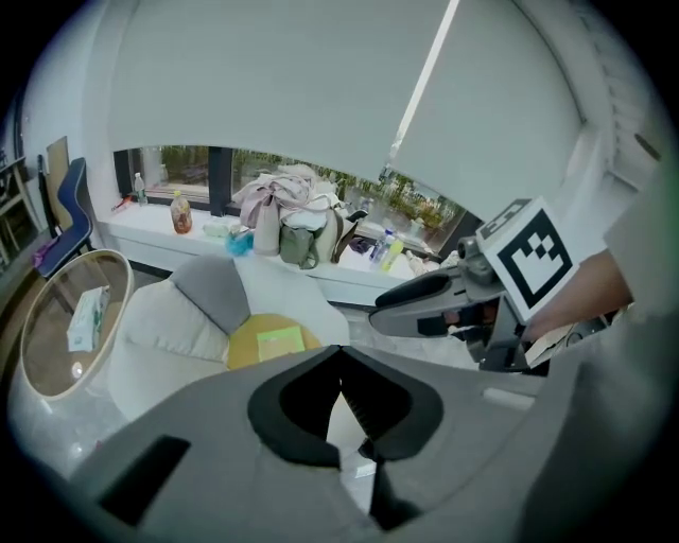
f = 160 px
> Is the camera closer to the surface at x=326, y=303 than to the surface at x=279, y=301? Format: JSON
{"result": false}
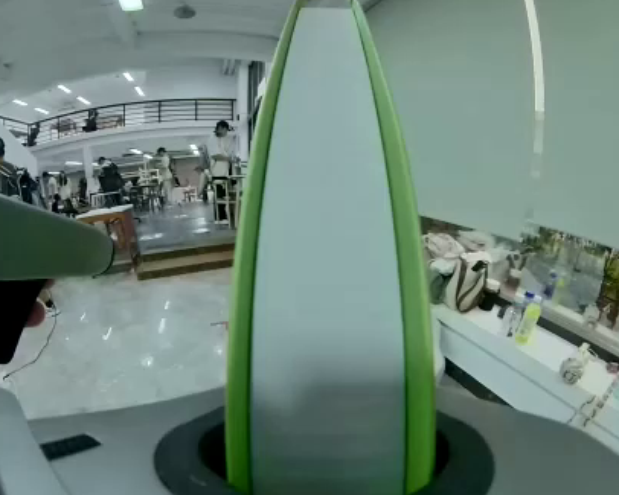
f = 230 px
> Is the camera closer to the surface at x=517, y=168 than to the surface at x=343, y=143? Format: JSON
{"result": false}
